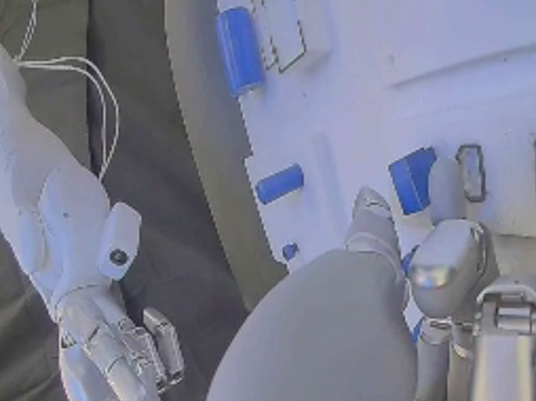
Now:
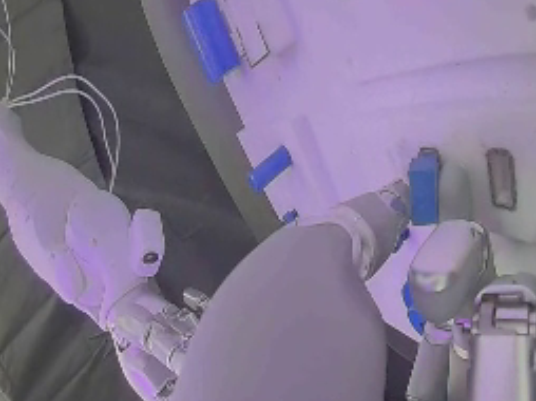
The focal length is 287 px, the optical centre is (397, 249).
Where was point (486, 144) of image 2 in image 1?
[535, 132]
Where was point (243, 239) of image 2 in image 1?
[224, 299]
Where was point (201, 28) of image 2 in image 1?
[232, 34]
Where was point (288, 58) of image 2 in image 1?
[317, 70]
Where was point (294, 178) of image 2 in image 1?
[302, 202]
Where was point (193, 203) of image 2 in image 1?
[178, 248]
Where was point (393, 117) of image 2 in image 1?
[430, 118]
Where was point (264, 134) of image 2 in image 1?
[277, 153]
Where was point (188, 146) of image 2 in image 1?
[184, 189]
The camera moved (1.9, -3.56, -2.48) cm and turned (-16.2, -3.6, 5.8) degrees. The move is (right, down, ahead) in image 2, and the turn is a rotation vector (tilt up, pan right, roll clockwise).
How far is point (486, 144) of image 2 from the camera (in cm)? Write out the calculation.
Same point in image 1: (535, 132)
Lens distortion: too large to triangulate
Depth by eye ≈ 11.3 cm
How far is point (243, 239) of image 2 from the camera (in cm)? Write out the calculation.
Same point in image 1: (224, 299)
Lens distortion: too large to triangulate
Depth by eye ≈ 104.6 cm
